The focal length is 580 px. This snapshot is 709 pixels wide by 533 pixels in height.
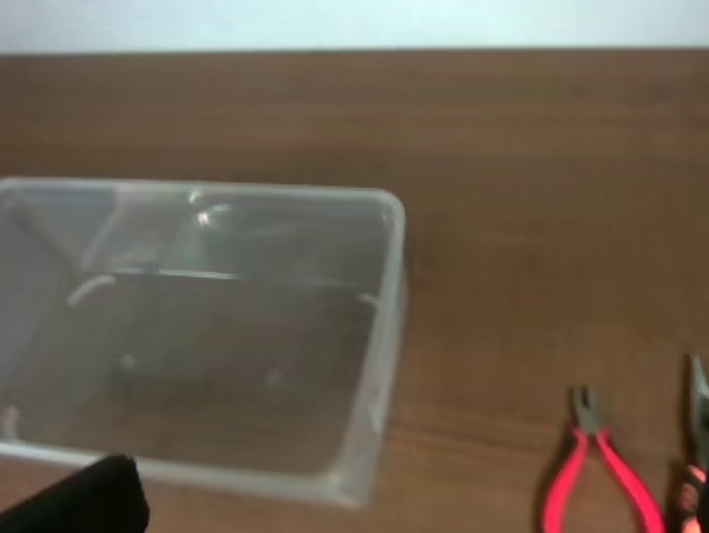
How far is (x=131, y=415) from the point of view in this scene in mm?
433

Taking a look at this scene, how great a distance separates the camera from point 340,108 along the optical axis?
58.1cm

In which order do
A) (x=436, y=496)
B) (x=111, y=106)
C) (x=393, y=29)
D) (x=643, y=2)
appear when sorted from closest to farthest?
(x=436, y=496) → (x=643, y=2) → (x=393, y=29) → (x=111, y=106)

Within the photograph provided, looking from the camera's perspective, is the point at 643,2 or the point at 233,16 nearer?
the point at 643,2

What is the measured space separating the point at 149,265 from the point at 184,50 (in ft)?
1.03

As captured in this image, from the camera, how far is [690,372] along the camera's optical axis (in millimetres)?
358

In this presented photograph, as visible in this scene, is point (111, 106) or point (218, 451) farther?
point (111, 106)

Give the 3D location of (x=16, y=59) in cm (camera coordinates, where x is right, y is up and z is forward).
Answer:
(-40.5, 25.0, 75.1)

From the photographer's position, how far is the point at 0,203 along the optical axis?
45.5 centimetres

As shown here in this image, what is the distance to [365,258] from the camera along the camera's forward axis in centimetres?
42.1

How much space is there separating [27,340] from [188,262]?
0.14 meters

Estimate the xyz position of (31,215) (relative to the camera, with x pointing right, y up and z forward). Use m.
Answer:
(-0.243, 0.039, 0.469)

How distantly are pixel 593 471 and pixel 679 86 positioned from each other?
1.214 feet

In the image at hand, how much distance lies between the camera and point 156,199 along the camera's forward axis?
421mm

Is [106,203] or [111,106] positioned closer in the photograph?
[106,203]

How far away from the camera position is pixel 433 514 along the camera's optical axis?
0.35 meters

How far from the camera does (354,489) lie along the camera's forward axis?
350 millimetres

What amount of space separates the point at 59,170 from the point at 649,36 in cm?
59.8

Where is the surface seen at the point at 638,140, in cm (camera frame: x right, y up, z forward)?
(24.7, 11.0, 47.9)

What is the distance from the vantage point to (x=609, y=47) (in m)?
0.56

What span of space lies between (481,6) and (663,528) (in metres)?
0.48

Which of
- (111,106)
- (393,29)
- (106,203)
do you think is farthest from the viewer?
(111,106)

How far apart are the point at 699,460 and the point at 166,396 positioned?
359mm
